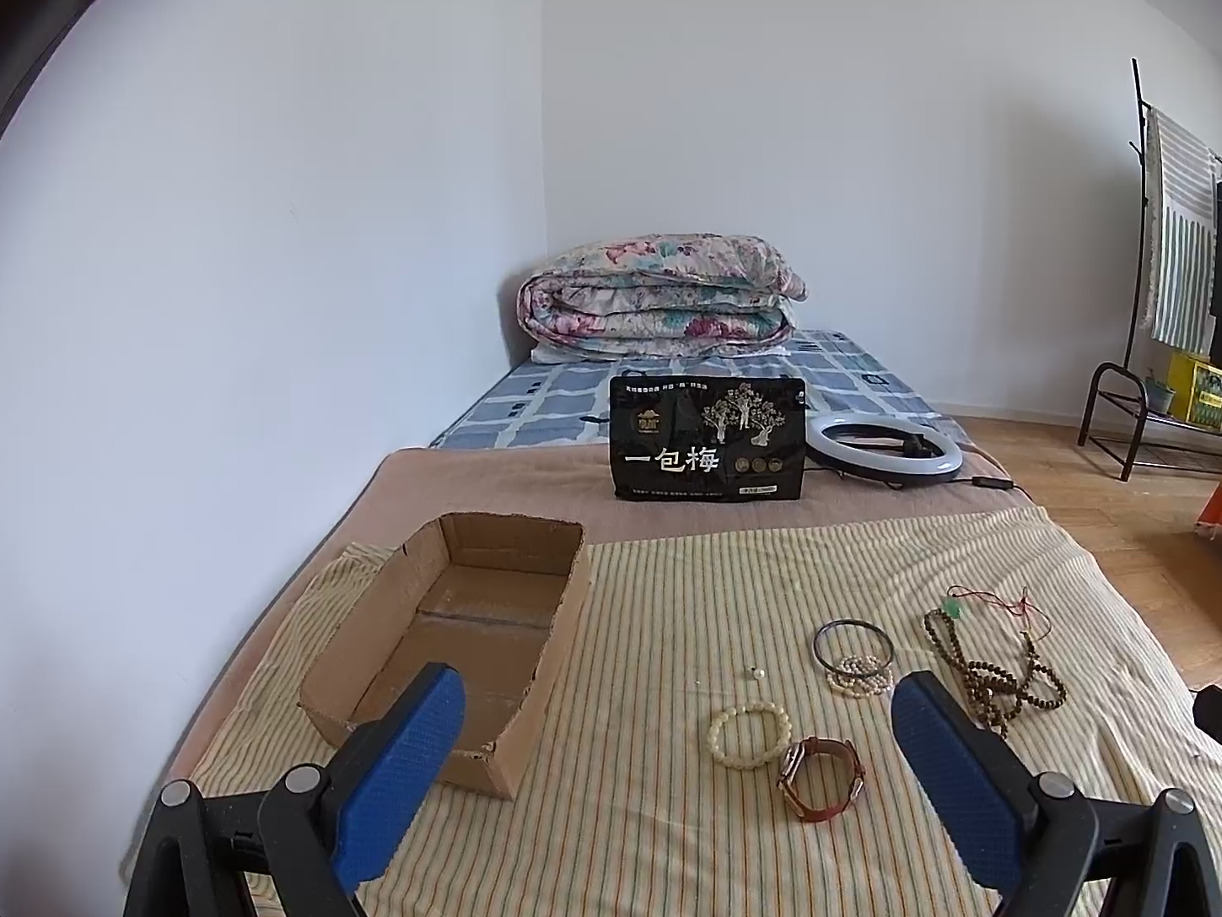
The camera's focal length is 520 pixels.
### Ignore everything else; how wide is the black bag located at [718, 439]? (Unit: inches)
5.9 in

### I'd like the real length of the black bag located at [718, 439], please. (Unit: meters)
0.236 m

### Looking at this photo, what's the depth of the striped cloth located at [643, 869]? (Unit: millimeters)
266 mm

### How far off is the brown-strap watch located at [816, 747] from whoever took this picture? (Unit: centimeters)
32.5 cm

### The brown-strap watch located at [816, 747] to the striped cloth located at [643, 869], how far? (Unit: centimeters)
14.2 cm

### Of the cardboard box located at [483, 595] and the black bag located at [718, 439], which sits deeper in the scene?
The black bag

